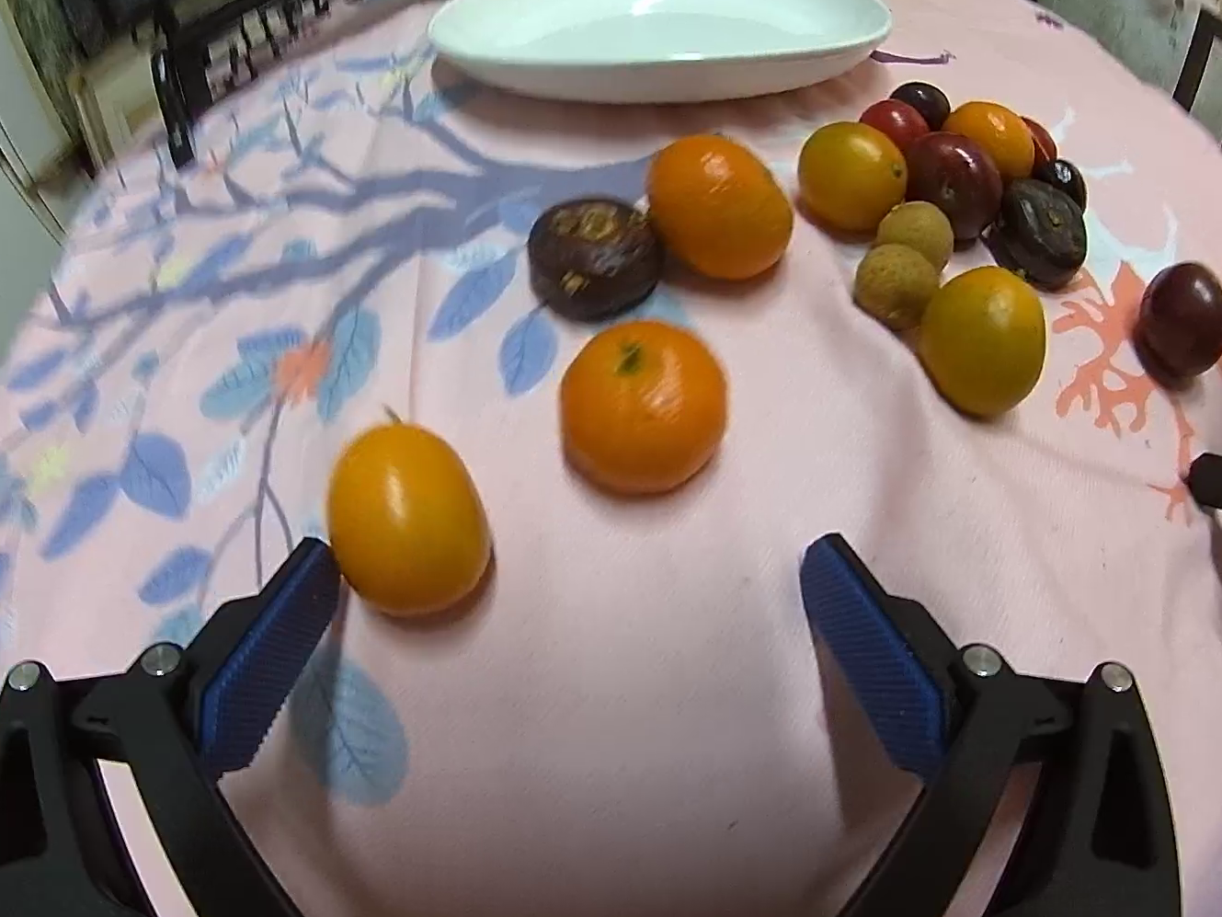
The true width of the orange fruit at (641, 400) is 36 mm.
Comparing the white plate at (625, 27) with the dark fruit at (953, 172), the nearer to the camera is the dark fruit.
The depth of the orange fruit at (641, 400) is 114 mm.
